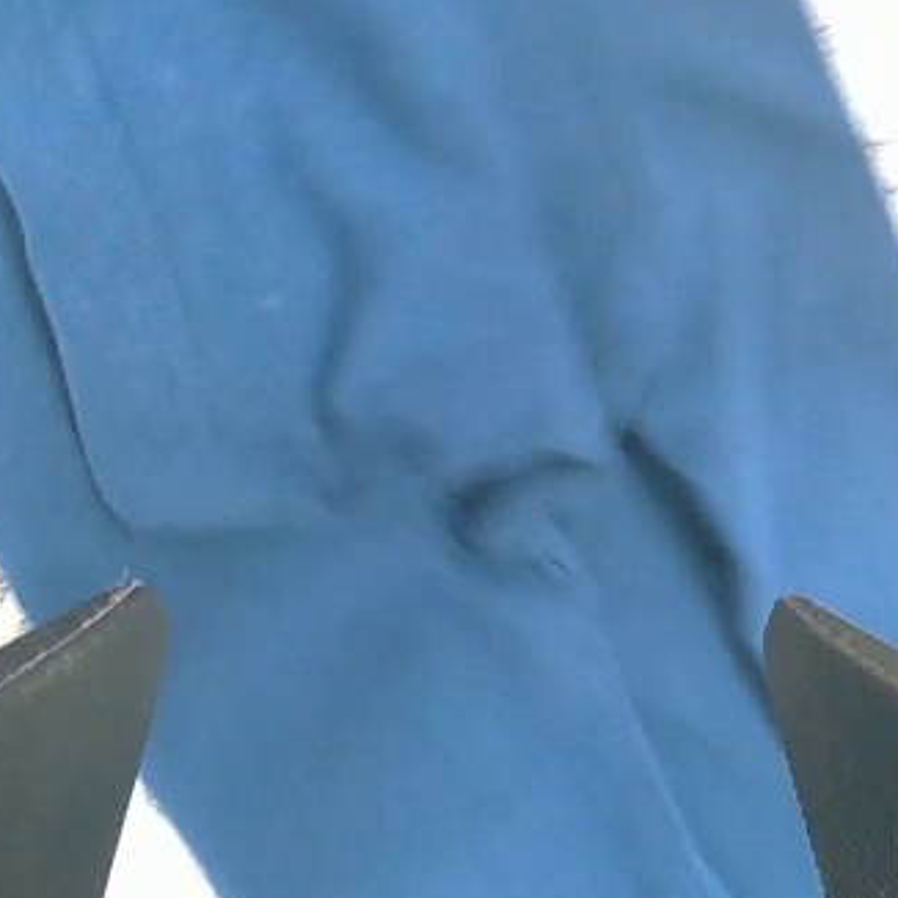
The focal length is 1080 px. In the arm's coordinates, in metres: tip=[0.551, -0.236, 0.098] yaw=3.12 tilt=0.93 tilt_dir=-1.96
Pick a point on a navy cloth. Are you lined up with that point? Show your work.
Navy cloth: pixel (351, 230)
Going straight down, the gripper lands at: (305, 568)
Error right in the image ~ 0.008 m
Error up in the image ~ 0.066 m
Image right, in the arm's axes = (cos(yaw), sin(yaw)) = (cos(3.12), sin(3.12)) = (-1.000, 0.022)
Image up, in the arm's axes = (-sin(yaw), cos(yaw)) = (-0.022, -1.000)
Move = error right * image right + error up * image up = 0.008 * (-1.000, 0.022) + 0.066 * (-0.022, -1.000) = (-0.009, -0.066) m
Goal = tip + move = (0.551, -0.236) + (-0.009, -0.066) = (0.542, -0.302) m
Length of the move = sqrt((-0.009)**2 + (-0.066)**2) = 0.067 m
Lined up (within 0.02 m)? 0.067 >= 0.02, so no
